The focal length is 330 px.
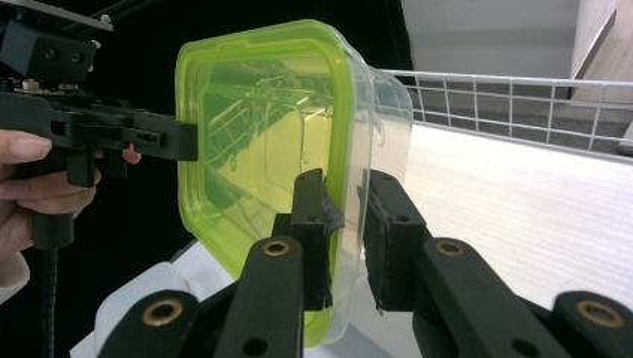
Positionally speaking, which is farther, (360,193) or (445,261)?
(360,193)

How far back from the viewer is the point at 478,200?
45.4 cm

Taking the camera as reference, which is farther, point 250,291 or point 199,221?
point 199,221

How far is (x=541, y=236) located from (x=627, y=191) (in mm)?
118

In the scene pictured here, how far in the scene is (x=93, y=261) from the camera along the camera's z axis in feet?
3.464

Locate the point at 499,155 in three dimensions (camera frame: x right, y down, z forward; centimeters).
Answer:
(28.4, -3.5, 50.0)

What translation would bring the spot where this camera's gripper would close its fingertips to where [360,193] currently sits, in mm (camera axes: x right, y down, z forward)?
(4, -2, -20)

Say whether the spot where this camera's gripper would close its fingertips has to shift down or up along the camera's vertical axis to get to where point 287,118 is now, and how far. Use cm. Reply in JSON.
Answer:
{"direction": "up", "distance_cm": 3.9}

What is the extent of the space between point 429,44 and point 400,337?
1.716 m

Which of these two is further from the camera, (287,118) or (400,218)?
(287,118)

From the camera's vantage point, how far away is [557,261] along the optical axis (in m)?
0.355

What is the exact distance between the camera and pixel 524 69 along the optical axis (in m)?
1.538

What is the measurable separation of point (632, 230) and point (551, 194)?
0.085 m

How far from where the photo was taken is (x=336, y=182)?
0.092 metres

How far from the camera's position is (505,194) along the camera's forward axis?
0.446m

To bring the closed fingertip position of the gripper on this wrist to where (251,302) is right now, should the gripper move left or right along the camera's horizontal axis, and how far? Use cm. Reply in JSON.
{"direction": "left", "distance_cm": 1.9}

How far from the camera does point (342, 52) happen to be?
0.092 metres

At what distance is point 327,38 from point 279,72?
0.231 ft

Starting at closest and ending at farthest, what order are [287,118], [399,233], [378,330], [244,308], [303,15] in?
[244,308]
[399,233]
[287,118]
[378,330]
[303,15]

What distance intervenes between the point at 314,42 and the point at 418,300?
0.258ft

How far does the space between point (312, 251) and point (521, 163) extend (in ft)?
1.654

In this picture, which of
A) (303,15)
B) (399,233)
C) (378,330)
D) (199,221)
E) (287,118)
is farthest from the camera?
(303,15)

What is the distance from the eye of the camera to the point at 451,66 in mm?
1749

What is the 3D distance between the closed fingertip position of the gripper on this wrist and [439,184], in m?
0.427

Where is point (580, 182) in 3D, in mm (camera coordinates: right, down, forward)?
(345, 5, 420)

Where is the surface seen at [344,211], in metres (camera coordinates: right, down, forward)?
(0.008, 0.009, 0.092)

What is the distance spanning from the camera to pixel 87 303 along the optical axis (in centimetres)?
108.9
